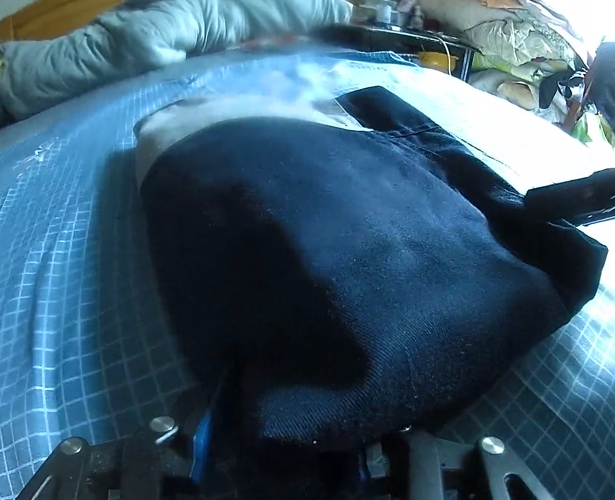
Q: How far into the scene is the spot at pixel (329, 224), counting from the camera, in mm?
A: 116 millimetres.
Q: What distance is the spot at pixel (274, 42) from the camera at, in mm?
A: 1072 millimetres.
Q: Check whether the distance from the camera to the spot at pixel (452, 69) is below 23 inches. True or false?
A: False.
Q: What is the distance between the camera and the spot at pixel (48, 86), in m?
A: 0.666 metres.
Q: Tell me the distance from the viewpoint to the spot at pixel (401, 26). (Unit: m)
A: 1.272 metres.
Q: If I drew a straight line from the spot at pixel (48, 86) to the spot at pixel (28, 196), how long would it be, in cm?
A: 83.0 centimetres.
